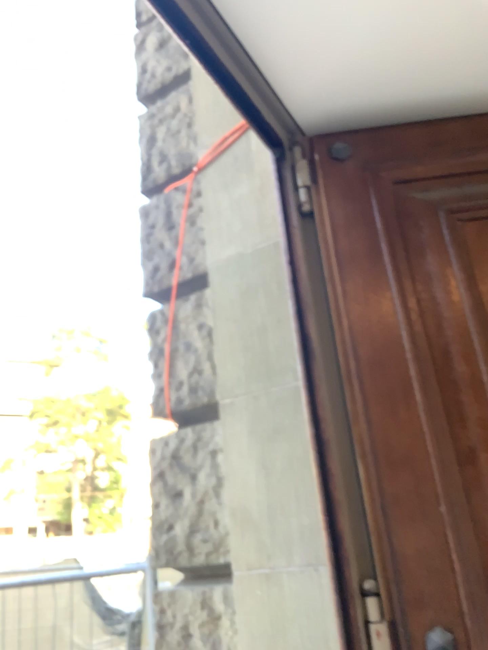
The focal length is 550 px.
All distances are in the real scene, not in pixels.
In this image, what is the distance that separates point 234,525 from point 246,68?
1.31 m

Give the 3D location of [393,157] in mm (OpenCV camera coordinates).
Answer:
(441, -470, 1612)

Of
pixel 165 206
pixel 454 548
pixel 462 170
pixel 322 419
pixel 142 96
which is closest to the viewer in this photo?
pixel 454 548

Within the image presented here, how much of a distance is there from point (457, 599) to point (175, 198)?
170cm

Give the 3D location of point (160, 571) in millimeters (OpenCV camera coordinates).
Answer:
(-283, 867, 1891)

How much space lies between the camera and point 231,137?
2.10 metres

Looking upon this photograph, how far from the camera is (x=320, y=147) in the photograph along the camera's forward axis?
65.4 inches

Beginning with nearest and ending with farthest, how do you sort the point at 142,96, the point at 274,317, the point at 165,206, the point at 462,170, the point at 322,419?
the point at 322,419 < the point at 462,170 < the point at 274,317 < the point at 165,206 < the point at 142,96

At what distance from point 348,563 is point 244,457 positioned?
513mm

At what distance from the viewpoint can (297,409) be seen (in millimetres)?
1640

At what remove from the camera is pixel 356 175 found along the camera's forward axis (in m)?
1.59

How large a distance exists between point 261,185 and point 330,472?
1032 millimetres

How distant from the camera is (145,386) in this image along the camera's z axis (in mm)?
2111

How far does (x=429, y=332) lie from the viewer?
4.61ft

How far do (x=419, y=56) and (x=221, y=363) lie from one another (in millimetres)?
1086

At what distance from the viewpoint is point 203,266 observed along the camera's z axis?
6.82ft

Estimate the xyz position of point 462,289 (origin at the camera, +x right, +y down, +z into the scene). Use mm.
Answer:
(565, -74, 1421)

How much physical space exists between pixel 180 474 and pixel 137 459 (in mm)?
263

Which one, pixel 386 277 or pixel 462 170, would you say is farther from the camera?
pixel 462 170

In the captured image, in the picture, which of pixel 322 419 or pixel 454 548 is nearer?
pixel 454 548

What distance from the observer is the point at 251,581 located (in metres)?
1.58

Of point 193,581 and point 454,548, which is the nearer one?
point 454,548

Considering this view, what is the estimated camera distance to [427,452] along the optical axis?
1.30 m
